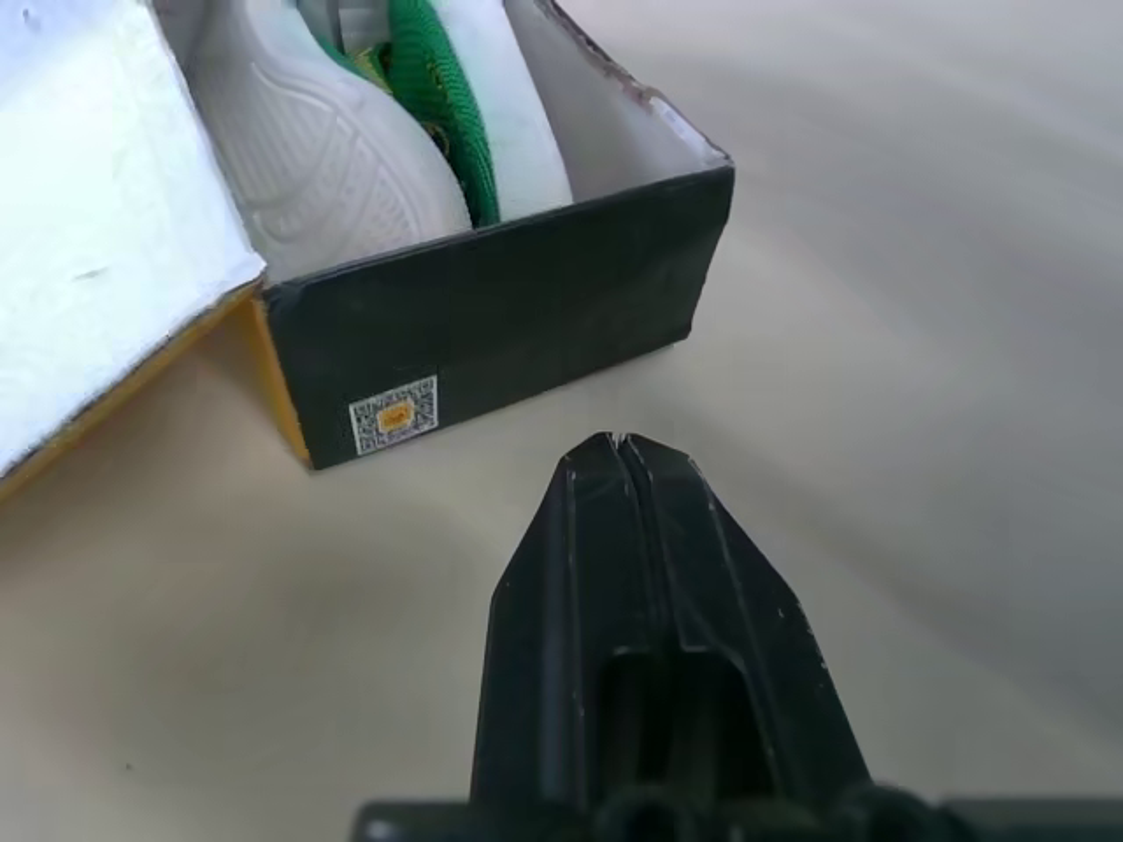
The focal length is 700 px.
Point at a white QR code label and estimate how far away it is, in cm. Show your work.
Pixel: (399, 413)
Opposite edges: (354, 430), (435, 402)
Size in pixels = sqrt((435 - 354)^2 + (430 - 402)^2) = 86 px
Actual size: about 2.2 cm
Depth = focal length * actual size / size in pixels = 700 * 2.2 / 86 = 17.9 cm
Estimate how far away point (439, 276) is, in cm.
15.3
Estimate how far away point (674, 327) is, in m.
0.21
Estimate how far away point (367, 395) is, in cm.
17.1
